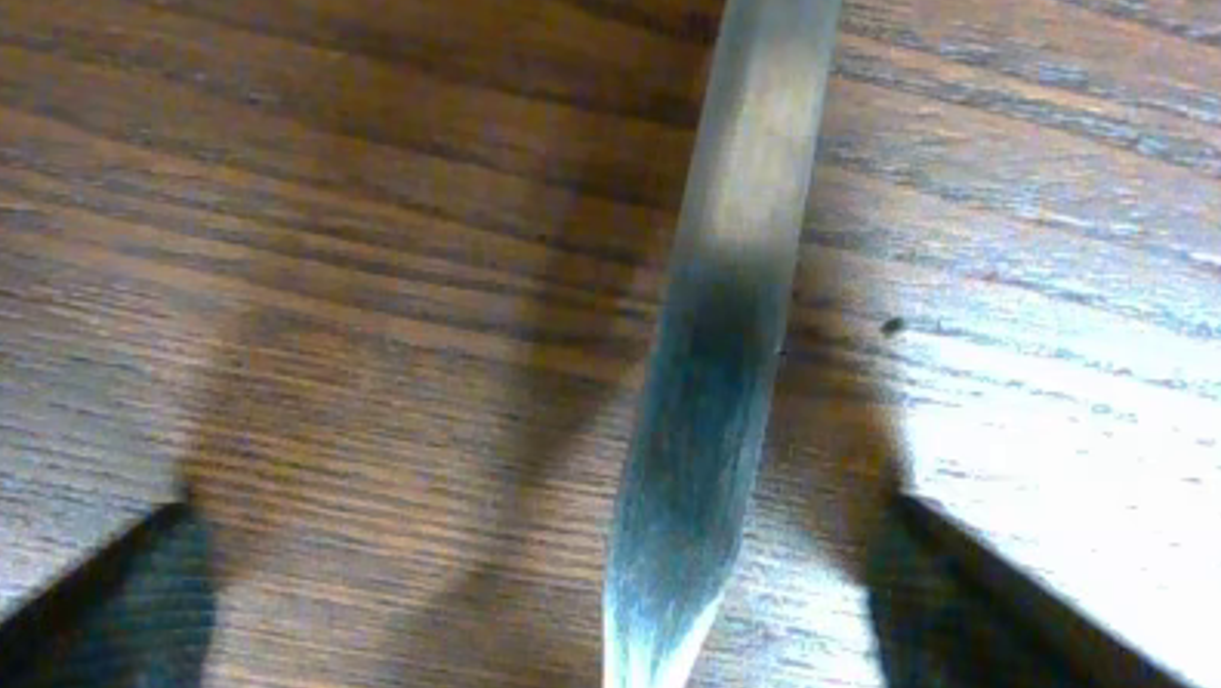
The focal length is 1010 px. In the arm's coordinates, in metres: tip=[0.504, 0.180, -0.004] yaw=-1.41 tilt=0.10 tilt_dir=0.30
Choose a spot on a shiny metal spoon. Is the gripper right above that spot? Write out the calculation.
Shiny metal spoon: at (707, 396)
Spot straight below the gripper: (539, 536)
Offset right in the image ≈ 0.014 m
Offset up in the image ≈ 0.024 m
Image right, in the arm's axes = (cos(yaw), sin(yaw)) = (cos(-1.41), sin(-1.41)) = (0.160, -0.987)
Image up, in the arm's axes = (-sin(yaw), cos(yaw)) = (0.987, 0.160)
Move = offset right · image right + offset up · image up = 0.014 · (0.160, -0.987) + 0.024 · (0.987, 0.160) = (0.026, -0.010) m
New position = tip + move = (0.504, 0.180) + (0.026, -0.010) = (0.530, 0.170) m
Length of the move = √(0.026² + (-0.010)²) = 0.028 m
Lined up (within 0.02 m)? 0.028 ≥ 0.02, so no
